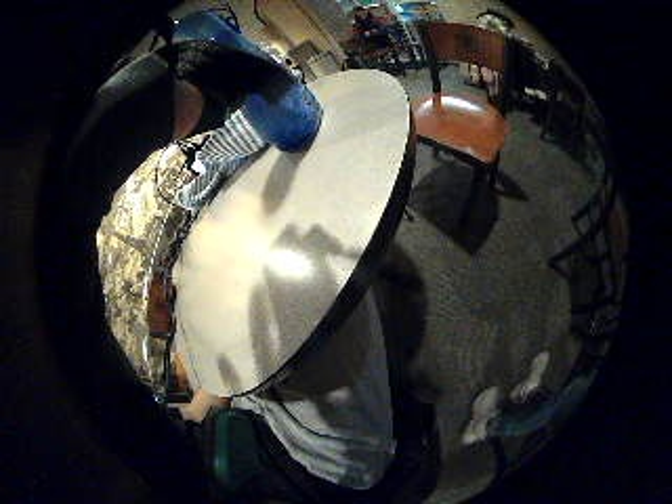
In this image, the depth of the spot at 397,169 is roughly 7.9 centimetres.
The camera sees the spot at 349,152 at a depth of 10.5 centimetres.
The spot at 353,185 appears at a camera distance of 8.9 centimetres.
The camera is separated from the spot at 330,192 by 9.5 centimetres.
